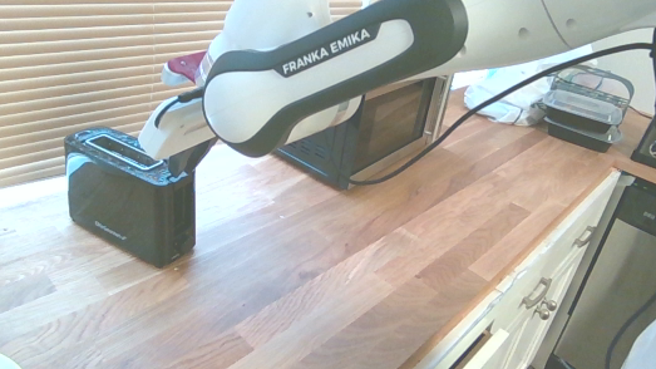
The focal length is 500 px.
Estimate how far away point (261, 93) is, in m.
0.424
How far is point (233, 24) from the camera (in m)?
0.526
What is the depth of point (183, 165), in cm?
68.1
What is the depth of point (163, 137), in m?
0.558
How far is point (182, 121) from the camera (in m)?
0.552
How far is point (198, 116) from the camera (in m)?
0.572
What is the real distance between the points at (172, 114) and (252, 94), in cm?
16.5
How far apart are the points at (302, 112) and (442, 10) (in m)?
0.139
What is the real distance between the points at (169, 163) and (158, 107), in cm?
16.0
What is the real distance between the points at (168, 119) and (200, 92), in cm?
4.6
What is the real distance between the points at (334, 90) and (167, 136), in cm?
24.8
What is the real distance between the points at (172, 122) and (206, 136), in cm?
8.8
